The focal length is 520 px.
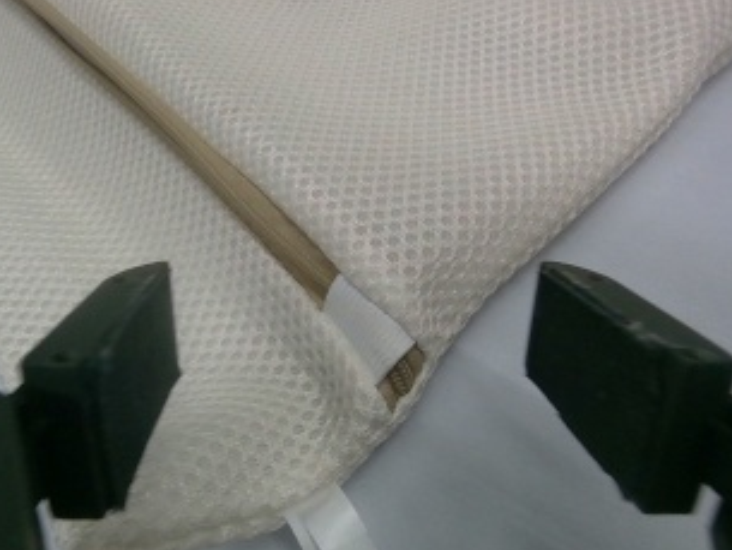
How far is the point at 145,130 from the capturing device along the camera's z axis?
0.525 feet

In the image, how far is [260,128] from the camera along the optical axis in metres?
0.144

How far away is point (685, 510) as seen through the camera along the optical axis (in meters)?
0.072

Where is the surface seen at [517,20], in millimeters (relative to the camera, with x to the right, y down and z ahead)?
(49, -83, 175)

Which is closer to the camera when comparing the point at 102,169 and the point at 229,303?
the point at 229,303

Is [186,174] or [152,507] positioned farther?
[186,174]

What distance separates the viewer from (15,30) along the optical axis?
0.657 feet

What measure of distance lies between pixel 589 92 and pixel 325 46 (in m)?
0.085

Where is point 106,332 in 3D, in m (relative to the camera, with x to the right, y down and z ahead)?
(-0.035, 0.008, 0.067)

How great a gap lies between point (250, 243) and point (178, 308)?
25 mm

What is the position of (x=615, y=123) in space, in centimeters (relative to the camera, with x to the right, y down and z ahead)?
(6.9, -4.2, 15.2)

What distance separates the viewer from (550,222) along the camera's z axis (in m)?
0.138

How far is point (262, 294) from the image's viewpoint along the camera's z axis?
13.1cm

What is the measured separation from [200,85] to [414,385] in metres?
0.109

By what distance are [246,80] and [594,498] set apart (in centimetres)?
14.3

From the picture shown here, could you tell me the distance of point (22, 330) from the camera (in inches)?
5.03

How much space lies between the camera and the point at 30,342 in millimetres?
123

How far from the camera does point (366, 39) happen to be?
0.179 metres

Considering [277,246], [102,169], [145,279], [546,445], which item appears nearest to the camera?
[145,279]

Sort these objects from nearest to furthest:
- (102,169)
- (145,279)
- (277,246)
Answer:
1. (145,279)
2. (277,246)
3. (102,169)

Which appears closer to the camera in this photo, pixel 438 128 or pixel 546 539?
pixel 546 539

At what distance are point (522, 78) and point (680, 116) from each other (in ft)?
0.162
